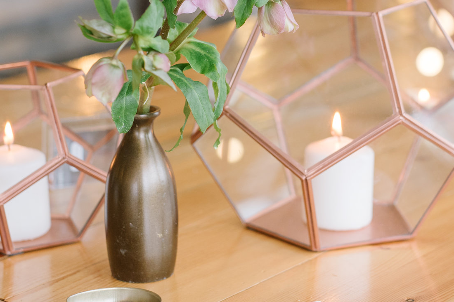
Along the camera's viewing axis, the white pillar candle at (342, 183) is 1.22 m out.
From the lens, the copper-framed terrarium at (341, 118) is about 1.24 m away.
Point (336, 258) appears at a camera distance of 1.20 m.
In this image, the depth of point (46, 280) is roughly 1.15 m.
